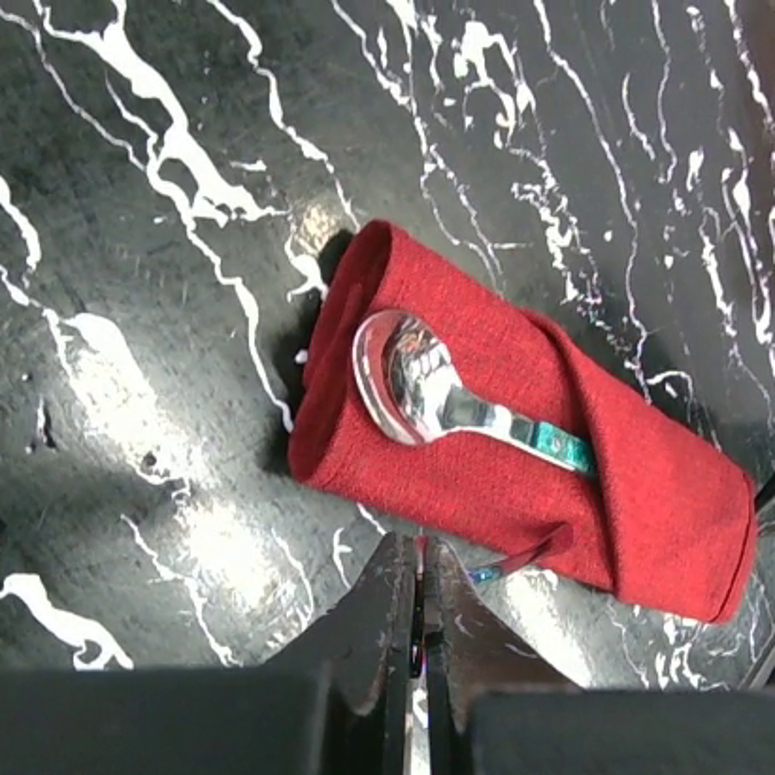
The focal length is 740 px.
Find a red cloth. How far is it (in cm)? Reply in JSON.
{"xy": [664, 523], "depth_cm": 35.1}
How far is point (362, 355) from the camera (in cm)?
22.5
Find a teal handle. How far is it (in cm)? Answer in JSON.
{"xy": [555, 444], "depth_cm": 29.6}
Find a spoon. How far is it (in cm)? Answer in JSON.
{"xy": [417, 396], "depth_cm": 23.9}
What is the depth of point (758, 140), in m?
0.41
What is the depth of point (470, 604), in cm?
10.5
